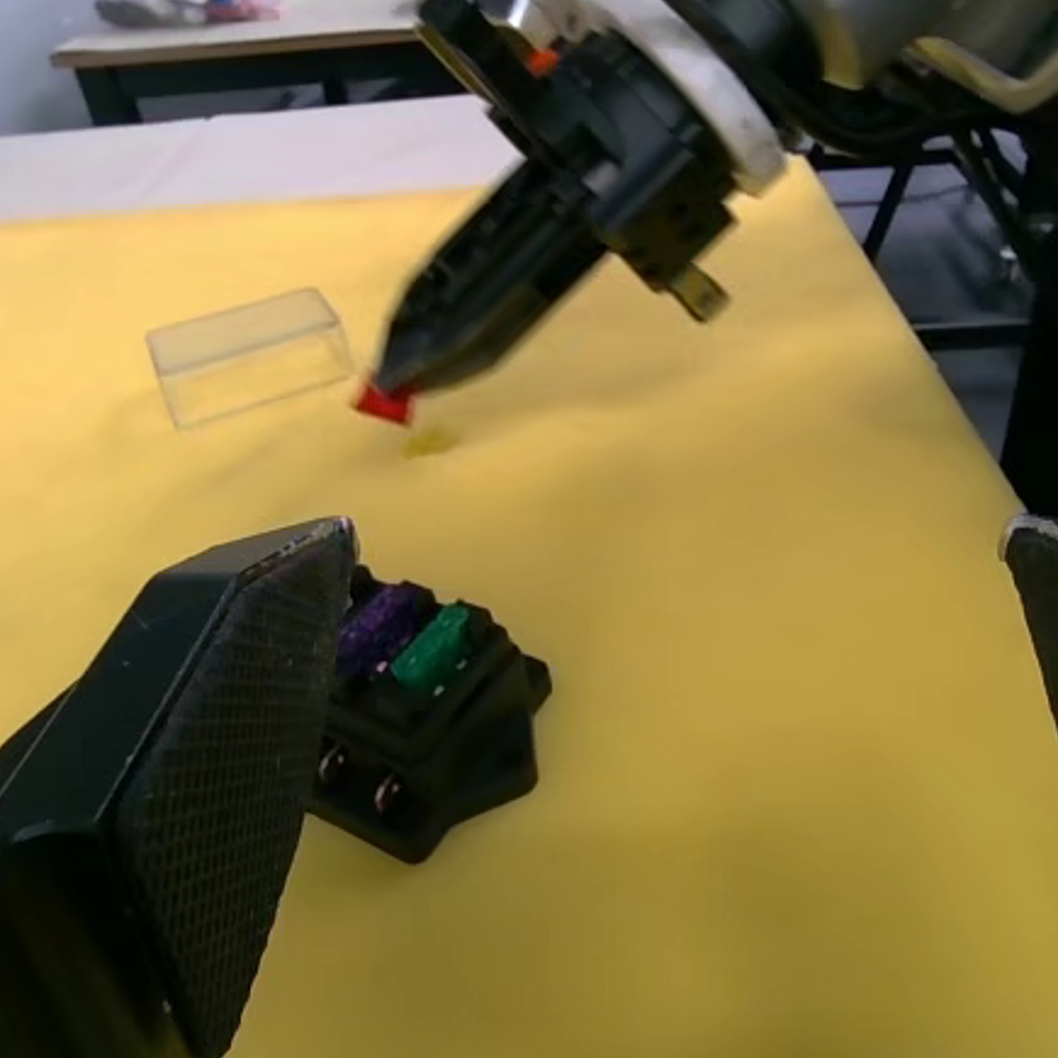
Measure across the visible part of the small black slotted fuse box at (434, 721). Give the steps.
True size ≈ 4.5 cm
Endpoints: (411, 862), (455, 603)
Size in pixels = √((455 - 411)² + (862 - 603)²) = 263 px
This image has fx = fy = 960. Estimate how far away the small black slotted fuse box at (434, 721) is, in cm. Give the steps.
Depth = focal length · true size / size in pixels = 960 · 4.5 / 263 = 16.4 cm
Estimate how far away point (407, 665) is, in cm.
16.1
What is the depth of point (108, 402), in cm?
31.7
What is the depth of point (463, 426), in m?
0.276
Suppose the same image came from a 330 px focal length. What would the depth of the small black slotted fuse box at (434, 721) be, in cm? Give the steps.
Depth = focal length · true size / size in pixels = 330 · 4.5 / 263 = 5.6 cm
